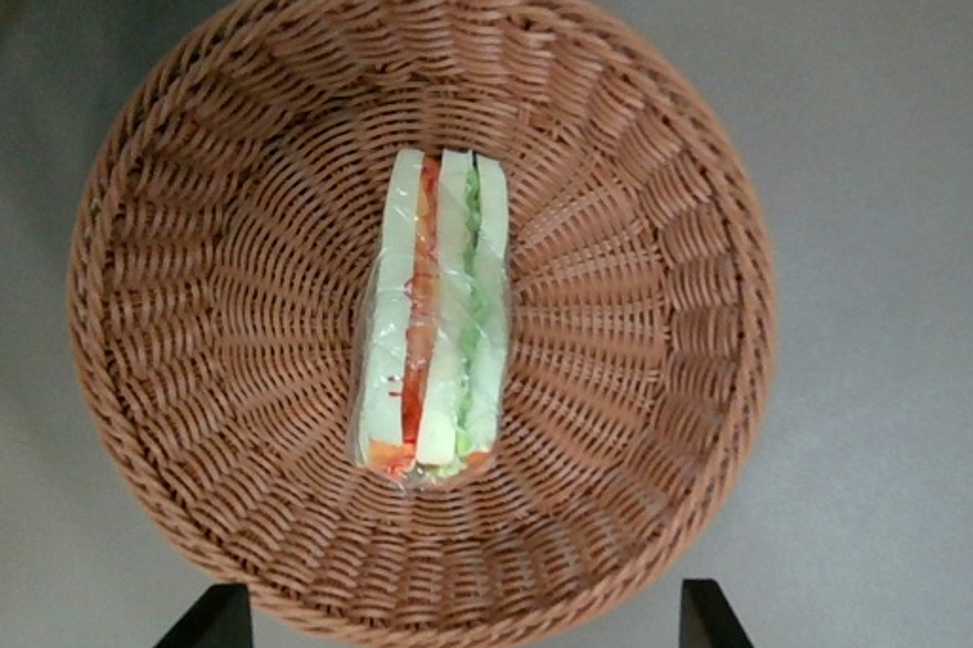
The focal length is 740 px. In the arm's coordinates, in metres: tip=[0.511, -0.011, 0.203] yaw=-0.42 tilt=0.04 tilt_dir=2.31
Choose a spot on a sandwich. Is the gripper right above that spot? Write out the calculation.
Sandwich: at (433, 315)
Going straight down, the gripper lands at: (549, 401)
Error right in the picture ≈ -0.035 m
Error up in the picture ≈ 0.050 m
Picture right, in the arm's axes = (cos(yaw), sin(yaw)) = (cos(-0.42), sin(-0.42)) = (0.913, -0.408)
Picture up, in the arm's axes = (-sin(yaw), cos(yaw)) = (0.408, 0.913)
Move = error right × picture right + error up × picture up = -0.035 × (0.913, -0.408) + 0.050 × (0.408, 0.913) = (-0.012, 0.060) m
Target = tip + move = (0.511, -0.011) + (-0.012, 0.060) = (0.499, 0.049) m
Distance to move = √((-0.012)² + 0.060²) = 0.061 m
Lined up (within 0.02 m)? 0.061 ≥ 0.02, so no
